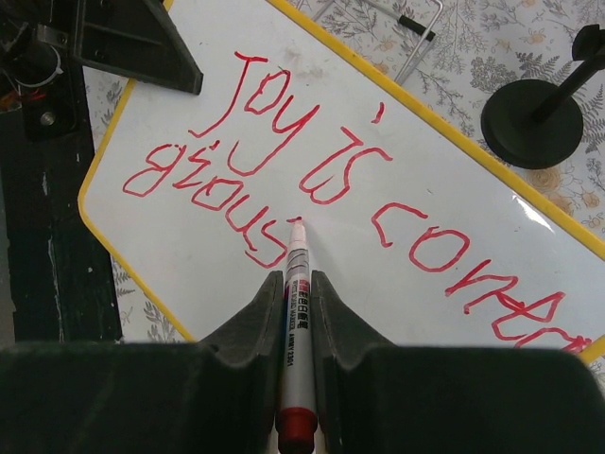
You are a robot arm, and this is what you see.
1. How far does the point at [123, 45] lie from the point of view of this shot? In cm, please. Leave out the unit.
22.9
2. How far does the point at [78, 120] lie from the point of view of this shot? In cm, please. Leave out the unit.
48.7
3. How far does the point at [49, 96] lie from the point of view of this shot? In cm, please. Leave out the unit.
48.9
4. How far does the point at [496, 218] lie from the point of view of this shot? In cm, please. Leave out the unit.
17.4
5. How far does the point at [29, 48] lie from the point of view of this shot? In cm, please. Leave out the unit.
44.9
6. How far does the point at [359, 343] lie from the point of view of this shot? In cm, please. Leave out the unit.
7.9
